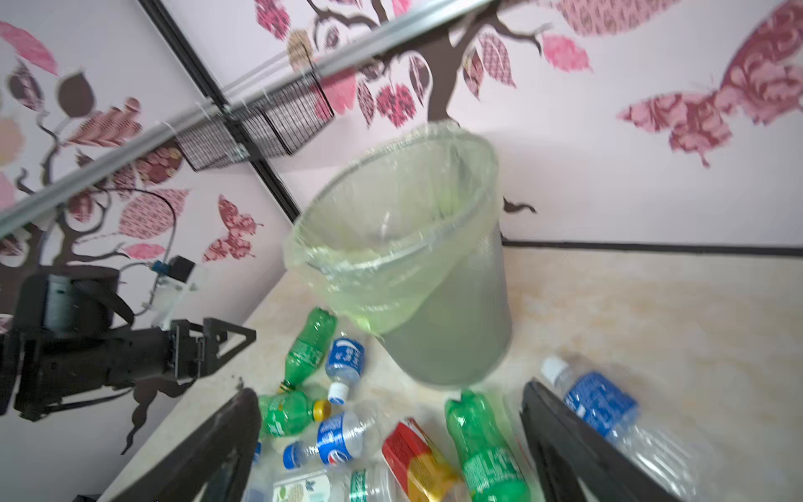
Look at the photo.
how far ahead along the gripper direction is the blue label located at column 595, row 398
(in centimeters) About 13.2 cm
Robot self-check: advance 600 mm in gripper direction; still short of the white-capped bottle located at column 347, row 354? No
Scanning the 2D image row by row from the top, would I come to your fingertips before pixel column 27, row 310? No
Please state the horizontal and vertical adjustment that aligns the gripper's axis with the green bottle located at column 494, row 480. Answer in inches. Right: 4.3 in / down: 9.8 in
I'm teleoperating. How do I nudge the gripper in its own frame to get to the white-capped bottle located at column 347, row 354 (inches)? Left: 2.7 in / down: 11.5 in / forward: 11.1 in
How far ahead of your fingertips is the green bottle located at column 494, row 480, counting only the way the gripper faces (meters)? About 0.090 m
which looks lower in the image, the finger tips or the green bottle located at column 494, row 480 The green bottle located at column 494, row 480
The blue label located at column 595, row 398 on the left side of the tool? No
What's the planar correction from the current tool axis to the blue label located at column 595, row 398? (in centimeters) Right: 22.3 cm / down: 19.1 cm
